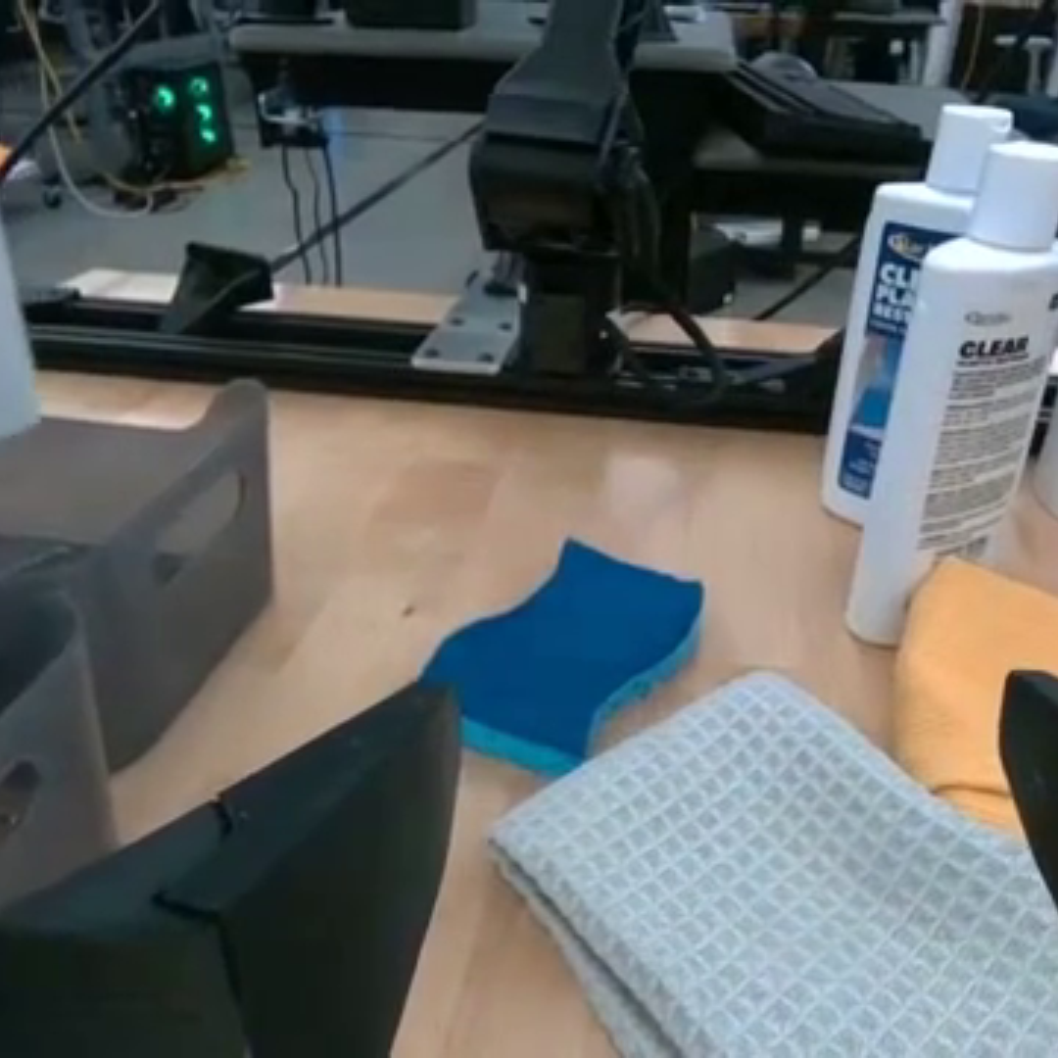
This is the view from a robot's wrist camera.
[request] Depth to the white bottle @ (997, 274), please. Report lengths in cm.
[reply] 29.6 cm
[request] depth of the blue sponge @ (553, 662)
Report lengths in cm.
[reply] 33.0 cm
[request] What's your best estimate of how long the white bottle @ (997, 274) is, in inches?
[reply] 6.0 in
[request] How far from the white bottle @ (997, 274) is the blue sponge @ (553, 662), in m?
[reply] 0.192 m
